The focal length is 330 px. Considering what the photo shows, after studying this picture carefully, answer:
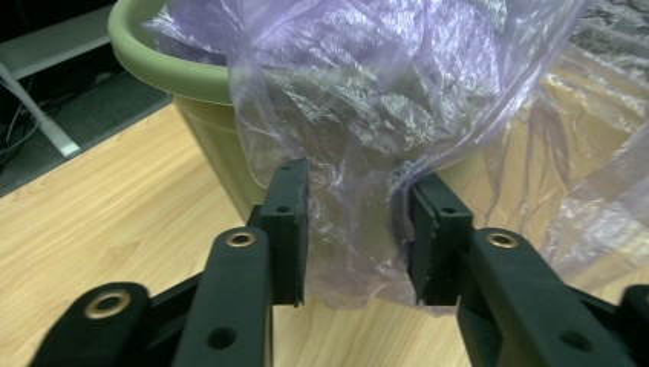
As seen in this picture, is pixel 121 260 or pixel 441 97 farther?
pixel 121 260

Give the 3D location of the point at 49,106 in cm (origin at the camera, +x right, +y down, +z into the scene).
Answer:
(-141.7, -40.0, 169.8)

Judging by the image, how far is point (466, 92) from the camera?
0.091 meters

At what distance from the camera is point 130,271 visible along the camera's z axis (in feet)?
0.933

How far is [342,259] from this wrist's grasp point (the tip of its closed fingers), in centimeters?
1.9

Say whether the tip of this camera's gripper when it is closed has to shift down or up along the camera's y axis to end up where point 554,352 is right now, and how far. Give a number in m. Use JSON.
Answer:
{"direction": "down", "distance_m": 0.017}

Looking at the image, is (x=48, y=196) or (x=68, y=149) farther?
(x=68, y=149)

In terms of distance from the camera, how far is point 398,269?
11.1 centimetres

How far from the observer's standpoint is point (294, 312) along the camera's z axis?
0.818ft

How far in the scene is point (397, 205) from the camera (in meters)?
0.098

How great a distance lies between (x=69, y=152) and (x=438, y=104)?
68.91 inches

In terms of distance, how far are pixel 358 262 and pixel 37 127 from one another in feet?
6.644

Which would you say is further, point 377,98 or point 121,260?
point 121,260

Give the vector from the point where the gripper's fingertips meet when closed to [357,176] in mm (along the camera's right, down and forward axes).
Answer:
(0, -10, -16)

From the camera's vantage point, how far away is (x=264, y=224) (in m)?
0.078

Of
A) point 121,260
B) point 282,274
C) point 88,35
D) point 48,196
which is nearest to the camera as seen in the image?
point 282,274

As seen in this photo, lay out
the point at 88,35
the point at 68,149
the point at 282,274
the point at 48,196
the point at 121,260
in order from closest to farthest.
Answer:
the point at 282,274
the point at 121,260
the point at 48,196
the point at 68,149
the point at 88,35

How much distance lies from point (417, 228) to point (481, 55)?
0.052 meters

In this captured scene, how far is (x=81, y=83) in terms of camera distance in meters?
1.802

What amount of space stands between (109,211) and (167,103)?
1.530m

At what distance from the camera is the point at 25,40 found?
1.425 meters

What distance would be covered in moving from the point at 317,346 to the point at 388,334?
50mm

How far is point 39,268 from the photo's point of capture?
11.54 inches

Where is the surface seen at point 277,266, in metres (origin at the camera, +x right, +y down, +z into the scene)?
(-0.011, 0.020, 0.080)

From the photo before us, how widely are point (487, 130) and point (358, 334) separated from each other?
188mm

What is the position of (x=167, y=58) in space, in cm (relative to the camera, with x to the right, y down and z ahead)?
(-5.5, -4.4, 11.5)

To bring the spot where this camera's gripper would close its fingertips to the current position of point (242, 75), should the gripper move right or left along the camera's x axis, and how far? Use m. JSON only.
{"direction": "left", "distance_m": 0.032}
